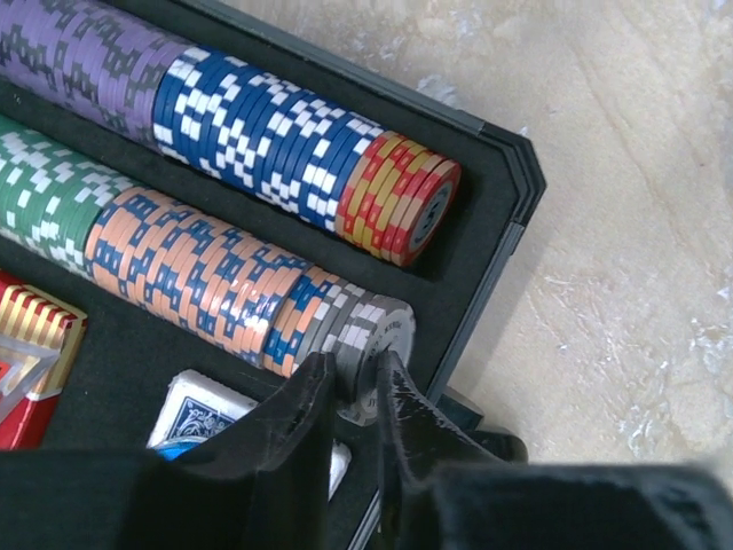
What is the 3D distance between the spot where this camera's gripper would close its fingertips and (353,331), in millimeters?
11

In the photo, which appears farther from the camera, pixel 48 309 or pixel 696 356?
pixel 696 356

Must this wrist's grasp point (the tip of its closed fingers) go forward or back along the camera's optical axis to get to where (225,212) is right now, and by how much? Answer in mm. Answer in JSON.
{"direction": "forward", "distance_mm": 23}

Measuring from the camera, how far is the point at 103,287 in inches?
6.65

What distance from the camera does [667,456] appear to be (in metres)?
0.21

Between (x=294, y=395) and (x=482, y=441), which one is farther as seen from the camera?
(x=482, y=441)

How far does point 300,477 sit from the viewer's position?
80mm

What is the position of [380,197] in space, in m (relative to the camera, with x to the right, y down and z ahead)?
(0.004, -0.023, 0.150)

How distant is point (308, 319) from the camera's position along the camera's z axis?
0.15 meters

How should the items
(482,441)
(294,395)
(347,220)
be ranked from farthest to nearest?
(482,441) → (347,220) → (294,395)

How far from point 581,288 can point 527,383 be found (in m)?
0.05

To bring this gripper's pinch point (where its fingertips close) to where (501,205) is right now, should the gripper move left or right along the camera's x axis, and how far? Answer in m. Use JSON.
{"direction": "right", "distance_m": 0.048}

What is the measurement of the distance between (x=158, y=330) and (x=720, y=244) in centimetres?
22.7

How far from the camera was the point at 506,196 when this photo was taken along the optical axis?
6.40 inches

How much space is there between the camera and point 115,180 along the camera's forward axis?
0.555 feet

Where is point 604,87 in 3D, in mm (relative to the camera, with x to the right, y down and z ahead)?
(100, -79, 204)

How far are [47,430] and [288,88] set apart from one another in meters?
0.15

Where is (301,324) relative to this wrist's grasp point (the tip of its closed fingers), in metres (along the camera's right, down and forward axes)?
(-0.017, -0.011, 0.006)

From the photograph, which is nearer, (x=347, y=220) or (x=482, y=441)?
(x=347, y=220)

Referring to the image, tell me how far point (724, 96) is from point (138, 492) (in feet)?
0.81

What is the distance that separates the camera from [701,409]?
206 millimetres

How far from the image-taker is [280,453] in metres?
0.07

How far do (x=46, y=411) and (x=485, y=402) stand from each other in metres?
0.17

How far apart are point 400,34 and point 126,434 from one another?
0.637 feet

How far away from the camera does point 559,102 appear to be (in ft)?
0.68

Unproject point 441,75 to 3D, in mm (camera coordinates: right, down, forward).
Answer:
(32, -86, 212)

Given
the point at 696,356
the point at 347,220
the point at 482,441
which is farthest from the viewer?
the point at 696,356
